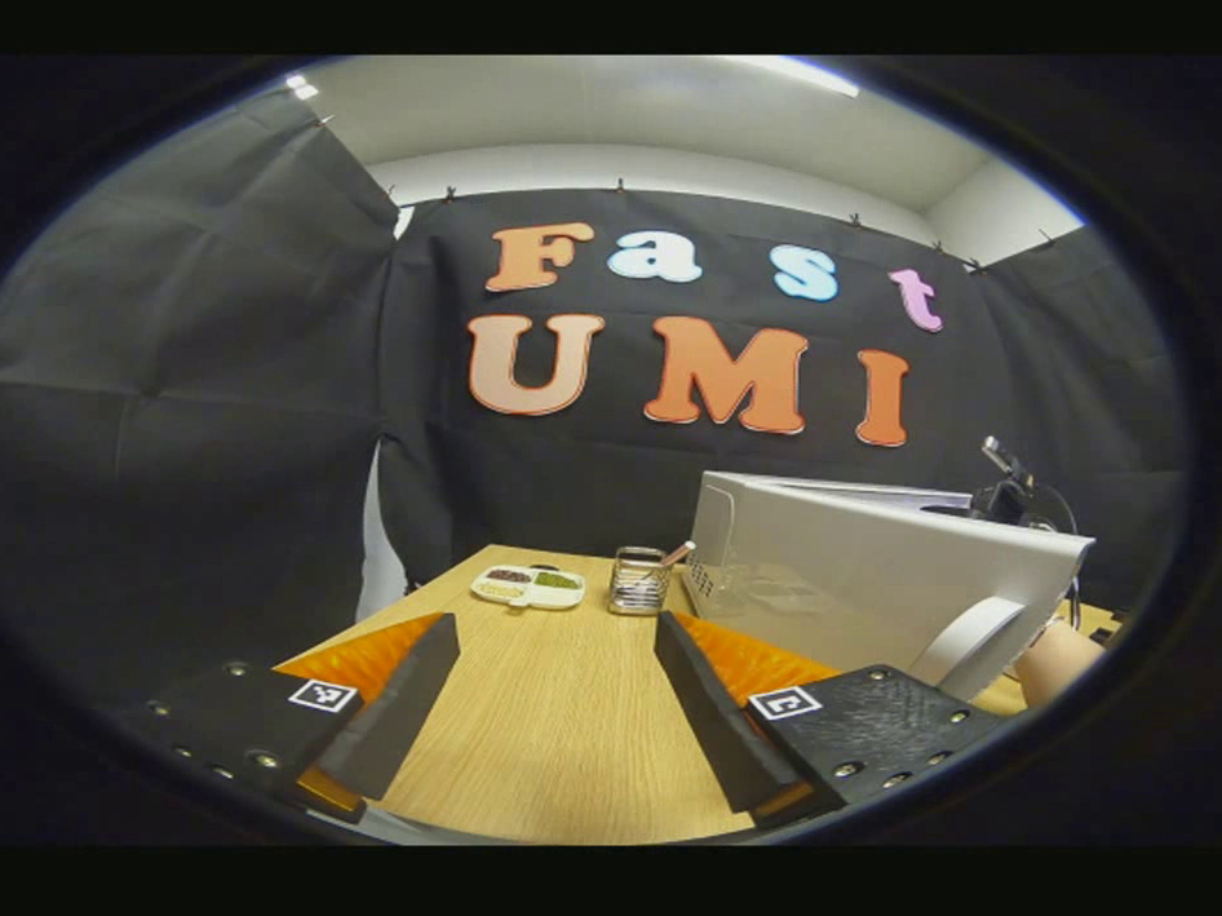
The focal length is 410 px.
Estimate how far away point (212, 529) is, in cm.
56.8
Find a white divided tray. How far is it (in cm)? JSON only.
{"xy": [521, 594], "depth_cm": 57.1}
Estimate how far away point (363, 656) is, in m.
0.11
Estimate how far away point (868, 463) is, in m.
0.80
